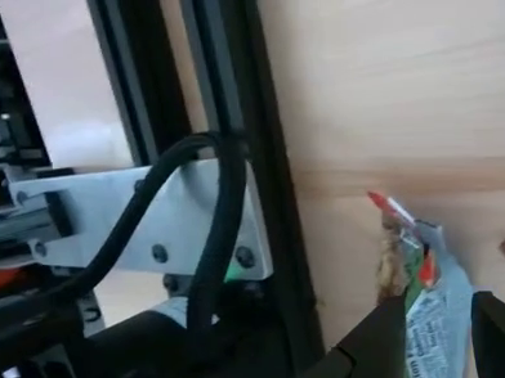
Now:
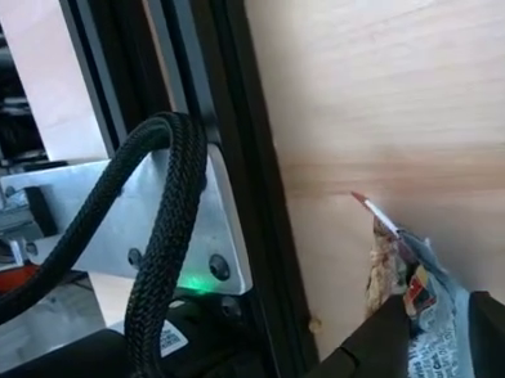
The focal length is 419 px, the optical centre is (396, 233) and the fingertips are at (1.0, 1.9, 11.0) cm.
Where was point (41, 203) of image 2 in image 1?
[59, 207]
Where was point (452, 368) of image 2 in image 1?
[442, 331]
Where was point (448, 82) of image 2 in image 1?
[436, 112]
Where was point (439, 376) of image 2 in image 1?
[432, 338]
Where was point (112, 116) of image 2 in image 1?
[142, 132]
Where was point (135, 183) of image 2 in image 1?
[166, 188]
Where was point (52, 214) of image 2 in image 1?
[68, 216]
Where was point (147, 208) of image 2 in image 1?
[174, 209]
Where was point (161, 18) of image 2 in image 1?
[199, 52]
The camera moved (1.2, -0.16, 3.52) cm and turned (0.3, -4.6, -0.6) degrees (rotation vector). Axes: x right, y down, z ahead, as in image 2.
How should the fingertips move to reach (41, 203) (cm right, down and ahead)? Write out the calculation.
Match in image 1: (59, 207)
Lens distortion: small
Corrected for the turn = (59, 207) rotated by (-0.3, 4.6, 0.6) degrees = (111, 207)
Shift in x = 111 - 41 = 70 px
Pixels from centre = 111 - 396 = -285 px
Depth = (focal length × move right - pixels from centre × move ahead) / shift = (419 × 1.2 - (-285) × 3.52) / 70 = (502.8 - (-1003.2)) / 70 = 1506 / 70 = 21.5 cm
Right of the camera ≈ -18.5 cm
Down from the camera ≈ -1.5 cm
From the fingertips = (right, down, depth) - fingertips = (-18.5, -1.5, 21.5) - (1.0, 1.9, 11.0) = (-19.5, -3.4, 10.5) cm
Is that point where the fingertips would close? no
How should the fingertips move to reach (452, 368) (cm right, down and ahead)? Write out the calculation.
Match in image 1: (442, 331)
Lens distortion: small
Corrected for the turn = (442, 331) rotated by (-0.3, 4.6, 0.6) degrees = (475, 335)
Shift in y = 335 - 368 = -33 px
Pixels from centre = 335 - 233 = 102 px
Depth = (focal length × move down - pixels from centre × move ahead) / shift = (419 × (-0.16) - 102 × 3.52) / (-33) = (-67.04 - 359.04) / (-33) = -426.08 / (-33) = 12.9 cm
Right of the camera = (x - centre x) × depth / focal length = (452 - 396) × 12.9 / 419 = 1.7 cm
Down from the camera = (y - centre y) × depth / focal length = (368 - 233) × 12.9 / 419 = 4.2 cm
From the fingertips = (right, down, depth) - fingertips = (1.7, 4.2, 12.9) - (1.0, 1.9, 11.0) = (0.7, 2.3, 1.9) cm
Is that point where the fingertips would close? no
